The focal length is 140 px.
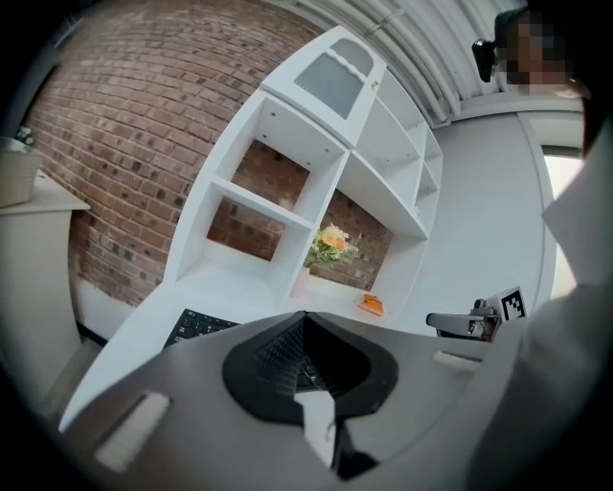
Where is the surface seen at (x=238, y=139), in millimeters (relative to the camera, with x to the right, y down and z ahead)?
(-162, -239, 276)

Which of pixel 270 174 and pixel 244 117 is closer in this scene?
pixel 244 117

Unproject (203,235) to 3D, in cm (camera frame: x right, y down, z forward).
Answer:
(-32.9, -2.1, 40.1)

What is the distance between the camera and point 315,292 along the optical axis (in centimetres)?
69.0

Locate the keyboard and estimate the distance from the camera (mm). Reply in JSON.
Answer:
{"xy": [196, 329], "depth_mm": 166}

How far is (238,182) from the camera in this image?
0.543 metres

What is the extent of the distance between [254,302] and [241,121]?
44.1cm

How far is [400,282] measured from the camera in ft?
2.466

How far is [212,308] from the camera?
0.249m

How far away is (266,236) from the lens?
63.4 cm

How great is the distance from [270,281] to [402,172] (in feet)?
2.700

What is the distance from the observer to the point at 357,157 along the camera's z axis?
1.297 feet

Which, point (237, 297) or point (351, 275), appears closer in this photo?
point (237, 297)

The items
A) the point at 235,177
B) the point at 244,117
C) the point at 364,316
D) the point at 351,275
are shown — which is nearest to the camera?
the point at 244,117

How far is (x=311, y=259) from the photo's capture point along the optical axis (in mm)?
478

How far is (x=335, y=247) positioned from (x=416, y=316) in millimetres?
636

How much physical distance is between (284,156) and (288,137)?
0.216 m

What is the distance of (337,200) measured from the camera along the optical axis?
0.765m
